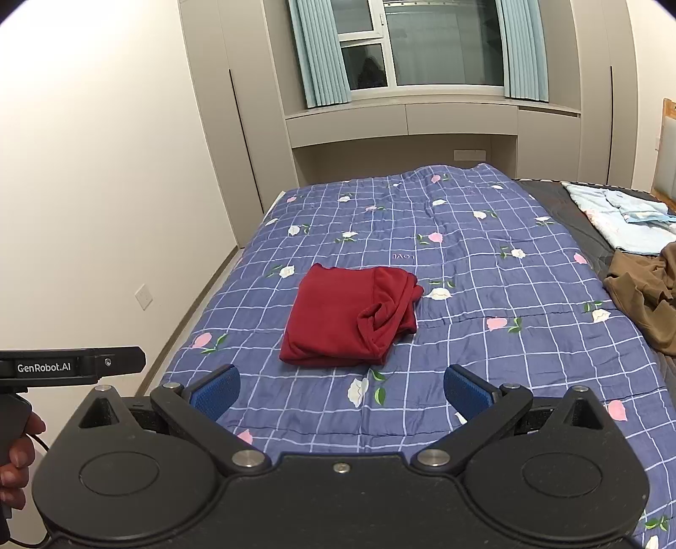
1. check: width of the small dark red knitted garment at pixel (x=348, y=315) < 0.3 m?
[1] No
[2] Yes
[2]
2. In this picture, how far from the camera is the small dark red knitted garment at pixel (x=348, y=315)?
[1] 0.167 m
[2] 0.248 m
[3] 0.369 m
[4] 0.547 m
[4]
